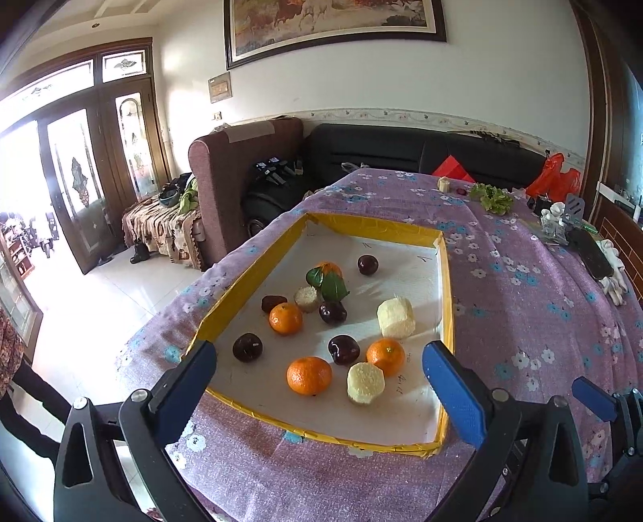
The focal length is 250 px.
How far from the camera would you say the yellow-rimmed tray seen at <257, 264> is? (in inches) That's 12.0 inches.
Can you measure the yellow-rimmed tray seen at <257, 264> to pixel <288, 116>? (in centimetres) About 186.8 centimetres.
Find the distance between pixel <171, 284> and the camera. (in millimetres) That's 1584 millimetres.
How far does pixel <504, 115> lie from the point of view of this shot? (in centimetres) 109.0 centimetres from the camera.
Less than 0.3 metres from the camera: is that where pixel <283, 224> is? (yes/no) no
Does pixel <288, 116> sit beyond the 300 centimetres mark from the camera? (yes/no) no
